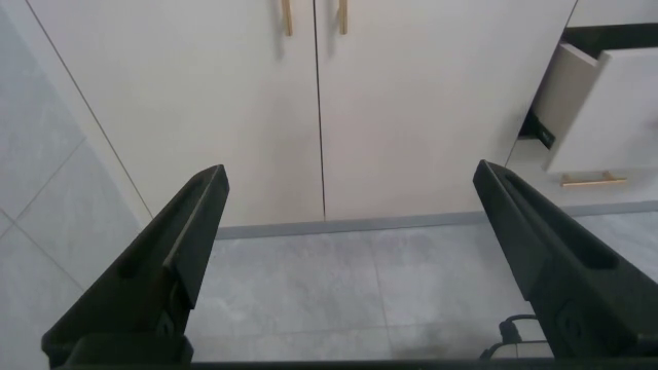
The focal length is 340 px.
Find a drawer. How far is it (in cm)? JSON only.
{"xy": [594, 104], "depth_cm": 53.8}
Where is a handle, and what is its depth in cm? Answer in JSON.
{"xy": [568, 181], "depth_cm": 80.3}
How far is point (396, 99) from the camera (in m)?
0.623
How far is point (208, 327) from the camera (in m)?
0.771
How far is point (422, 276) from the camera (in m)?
0.861
